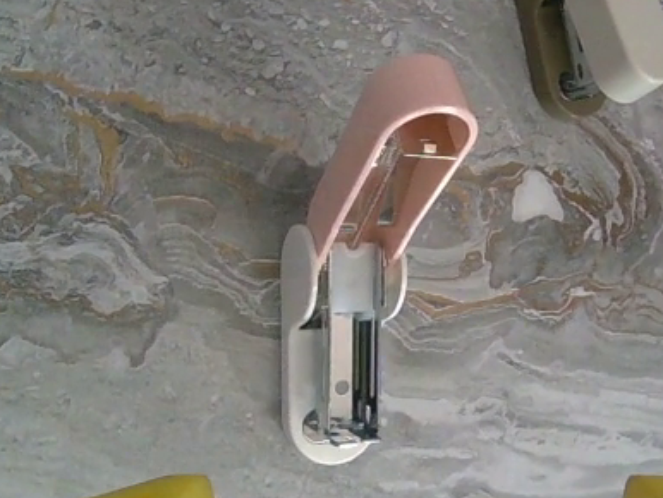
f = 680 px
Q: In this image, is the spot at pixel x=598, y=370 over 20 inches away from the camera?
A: no
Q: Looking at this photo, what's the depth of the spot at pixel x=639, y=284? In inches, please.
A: about 9.4 inches
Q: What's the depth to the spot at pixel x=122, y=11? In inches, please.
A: about 7.1 inches
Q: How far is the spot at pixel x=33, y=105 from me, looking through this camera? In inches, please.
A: about 6.8 inches
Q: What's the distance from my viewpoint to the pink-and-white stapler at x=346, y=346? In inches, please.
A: about 7.0 inches
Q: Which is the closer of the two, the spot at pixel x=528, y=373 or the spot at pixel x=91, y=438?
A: the spot at pixel x=91, y=438
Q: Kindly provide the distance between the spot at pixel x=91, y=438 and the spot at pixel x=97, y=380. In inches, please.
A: about 0.6 inches
